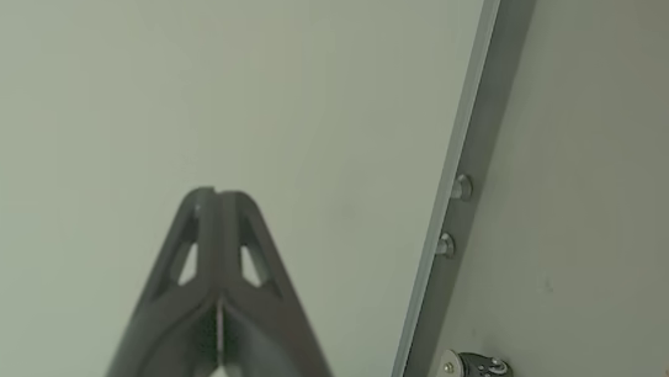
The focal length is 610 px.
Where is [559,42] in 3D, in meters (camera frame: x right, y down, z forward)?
(0.245, -0.162, 0.755)

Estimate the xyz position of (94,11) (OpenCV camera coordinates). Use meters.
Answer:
(-0.259, -0.194, 0.635)

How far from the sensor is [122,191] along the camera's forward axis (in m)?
0.747

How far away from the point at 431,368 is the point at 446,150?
1.288 ft

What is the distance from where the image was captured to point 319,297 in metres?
0.927

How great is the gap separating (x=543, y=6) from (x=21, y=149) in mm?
635

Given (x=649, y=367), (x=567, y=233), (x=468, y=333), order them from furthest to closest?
(x=468, y=333) → (x=567, y=233) → (x=649, y=367)

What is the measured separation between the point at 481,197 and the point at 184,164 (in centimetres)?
41.8

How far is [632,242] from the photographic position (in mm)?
664

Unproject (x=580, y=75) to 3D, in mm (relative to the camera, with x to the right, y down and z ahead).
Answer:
(257, -120, 725)

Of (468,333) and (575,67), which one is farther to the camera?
(468,333)

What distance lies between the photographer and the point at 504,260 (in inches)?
34.05

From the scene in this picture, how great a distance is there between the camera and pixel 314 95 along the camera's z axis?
75.9 cm

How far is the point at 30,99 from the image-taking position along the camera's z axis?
0.655 meters

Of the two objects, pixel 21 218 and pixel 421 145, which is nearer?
pixel 21 218

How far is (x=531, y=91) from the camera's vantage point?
2.631 ft

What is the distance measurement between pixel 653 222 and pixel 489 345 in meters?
0.327

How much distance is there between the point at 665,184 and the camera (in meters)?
0.622

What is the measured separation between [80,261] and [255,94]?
0.325m

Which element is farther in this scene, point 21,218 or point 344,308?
point 344,308

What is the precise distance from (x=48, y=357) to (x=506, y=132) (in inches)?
27.91

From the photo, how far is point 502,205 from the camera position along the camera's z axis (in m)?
0.867

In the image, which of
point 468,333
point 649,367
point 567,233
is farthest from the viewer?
point 468,333
